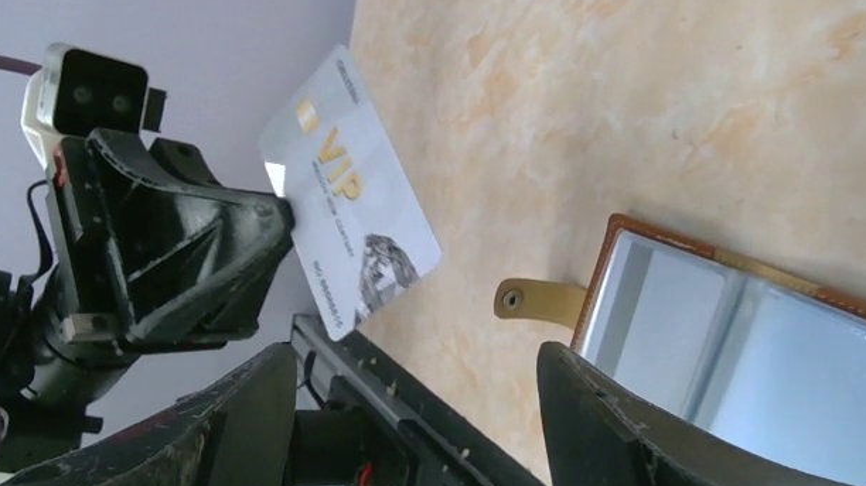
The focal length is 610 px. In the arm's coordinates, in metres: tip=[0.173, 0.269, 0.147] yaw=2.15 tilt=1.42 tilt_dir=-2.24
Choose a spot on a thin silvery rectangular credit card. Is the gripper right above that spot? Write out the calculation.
Thin silvery rectangular credit card: at (368, 250)
Spot straight below the gripper: (761, 388)
Gap right in the picture ≈ -0.033 m
Gap up in the picture ≈ 0.039 m
Picture right, in the arm's axes = (cos(yaw), sin(yaw)) = (cos(2.15), sin(2.15)) = (-0.547, 0.837)
Picture up, in the arm's axes = (-sin(yaw), cos(yaw)) = (-0.837, -0.547)
Move = gap right × picture right + gap up × picture up = -0.033 × (-0.547, 0.837) + 0.039 × (-0.837, -0.547) = (-0.015, -0.049) m
Target = tip + move = (0.173, 0.269) + (-0.015, -0.049) = (0.158, 0.220) m
Length of the move = √((-0.015)² + (-0.049)²) = 0.051 m
Lined up (within 0.02 m)? 0.051 ≥ 0.02, so no
